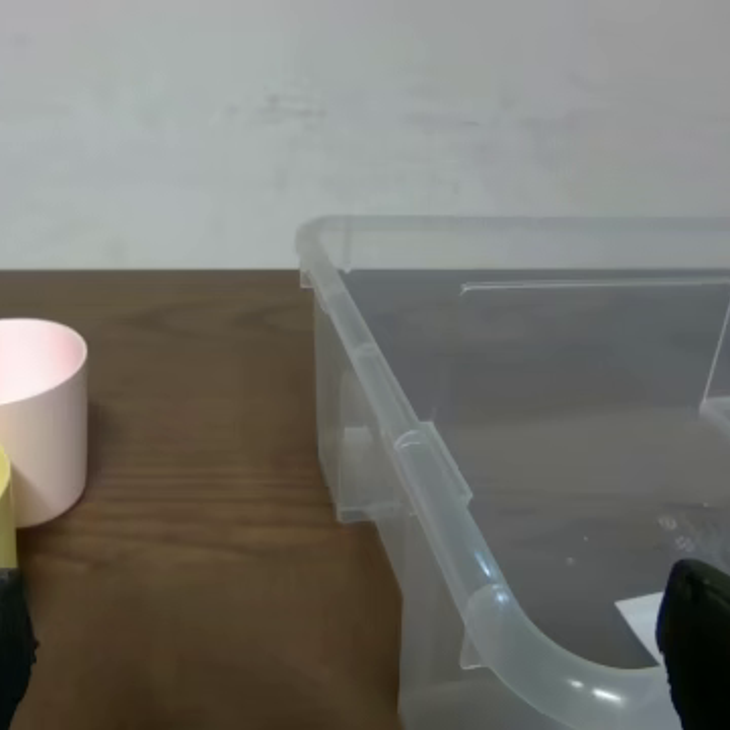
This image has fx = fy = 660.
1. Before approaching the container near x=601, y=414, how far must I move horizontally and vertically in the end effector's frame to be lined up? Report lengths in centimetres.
right: 17.8 centimetres / down: 14.9 centimetres
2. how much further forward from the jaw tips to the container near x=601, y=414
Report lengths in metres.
about 0.309 metres
